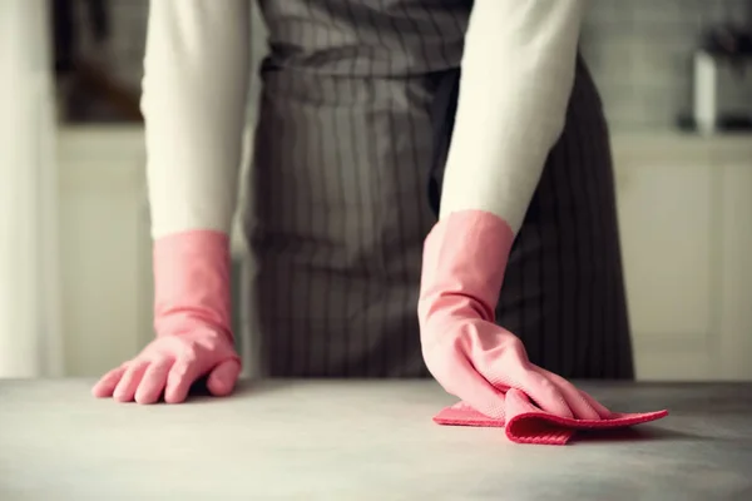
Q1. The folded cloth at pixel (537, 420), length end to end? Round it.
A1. 0.2 m or so.

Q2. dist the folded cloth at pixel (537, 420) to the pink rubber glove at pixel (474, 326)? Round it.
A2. ~0.2 m

